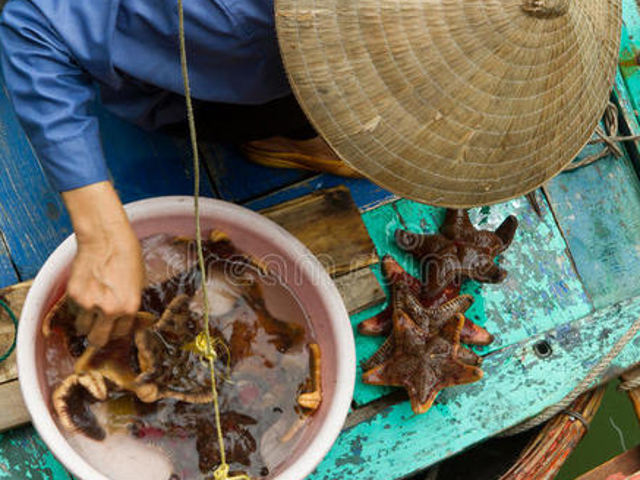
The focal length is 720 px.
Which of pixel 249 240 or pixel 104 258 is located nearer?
pixel 104 258

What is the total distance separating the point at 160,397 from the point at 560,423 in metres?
1.45

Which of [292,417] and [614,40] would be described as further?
[292,417]

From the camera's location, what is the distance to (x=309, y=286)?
216 cm

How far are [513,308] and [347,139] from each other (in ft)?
4.36

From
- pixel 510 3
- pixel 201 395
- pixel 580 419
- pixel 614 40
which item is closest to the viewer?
pixel 510 3

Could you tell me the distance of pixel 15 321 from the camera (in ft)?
7.50

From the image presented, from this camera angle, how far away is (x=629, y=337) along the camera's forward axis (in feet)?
8.12

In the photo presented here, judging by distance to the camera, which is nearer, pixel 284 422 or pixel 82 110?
pixel 82 110

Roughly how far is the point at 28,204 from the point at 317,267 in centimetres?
106

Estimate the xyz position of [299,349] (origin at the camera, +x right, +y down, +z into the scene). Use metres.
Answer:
(-0.06, 0.34, 2.25)

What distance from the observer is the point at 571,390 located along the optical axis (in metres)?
2.55

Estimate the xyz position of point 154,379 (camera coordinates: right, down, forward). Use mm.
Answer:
(-488, 413, 2129)

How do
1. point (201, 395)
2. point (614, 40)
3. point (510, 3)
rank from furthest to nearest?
point (201, 395) → point (614, 40) → point (510, 3)

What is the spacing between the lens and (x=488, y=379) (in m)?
2.53

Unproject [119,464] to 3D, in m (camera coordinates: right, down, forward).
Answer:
(-0.59, 0.66, 2.11)

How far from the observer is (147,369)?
2.11 meters

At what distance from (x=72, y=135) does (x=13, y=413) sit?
39.5 inches

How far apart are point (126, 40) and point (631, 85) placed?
202cm

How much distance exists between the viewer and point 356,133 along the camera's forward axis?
154cm

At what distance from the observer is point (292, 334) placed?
7.43 ft

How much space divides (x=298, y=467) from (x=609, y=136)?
1718 millimetres

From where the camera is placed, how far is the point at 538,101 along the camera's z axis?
1541 millimetres
